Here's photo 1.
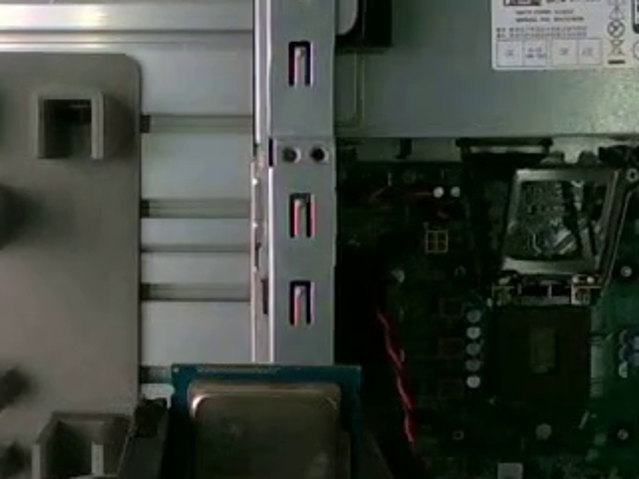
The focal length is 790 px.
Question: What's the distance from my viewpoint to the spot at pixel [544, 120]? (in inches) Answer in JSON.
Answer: {"value_in": 8.6}

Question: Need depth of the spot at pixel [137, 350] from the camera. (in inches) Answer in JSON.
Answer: {"value_in": 14.5}

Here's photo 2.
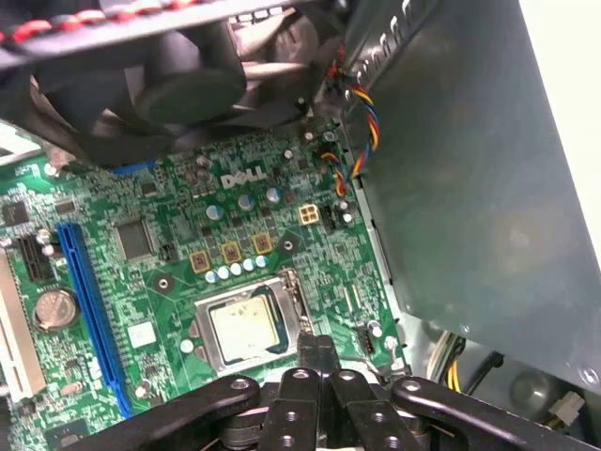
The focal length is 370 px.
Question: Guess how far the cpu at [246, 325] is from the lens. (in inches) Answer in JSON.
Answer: {"value_in": 8.4}

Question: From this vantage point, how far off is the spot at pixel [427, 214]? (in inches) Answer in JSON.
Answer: {"value_in": 6.7}

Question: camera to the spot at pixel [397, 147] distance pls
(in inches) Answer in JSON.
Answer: {"value_in": 7.1}

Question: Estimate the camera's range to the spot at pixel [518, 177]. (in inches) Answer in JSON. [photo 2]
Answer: {"value_in": 4.3}

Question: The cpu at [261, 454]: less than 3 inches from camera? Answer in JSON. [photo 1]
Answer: {"value": false}

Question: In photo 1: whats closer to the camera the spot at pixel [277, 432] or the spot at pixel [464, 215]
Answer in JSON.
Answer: {"value": "spot at pixel [277, 432]"}

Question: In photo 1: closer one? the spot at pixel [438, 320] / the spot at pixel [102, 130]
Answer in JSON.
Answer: {"value": "spot at pixel [102, 130]"}

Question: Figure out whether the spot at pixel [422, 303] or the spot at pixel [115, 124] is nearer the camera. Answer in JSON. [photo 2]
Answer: {"value": "spot at pixel [115, 124]"}

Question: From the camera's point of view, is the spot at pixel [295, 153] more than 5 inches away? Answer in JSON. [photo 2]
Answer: {"value": true}

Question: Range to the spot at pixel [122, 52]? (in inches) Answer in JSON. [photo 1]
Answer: {"value_in": 14.0}

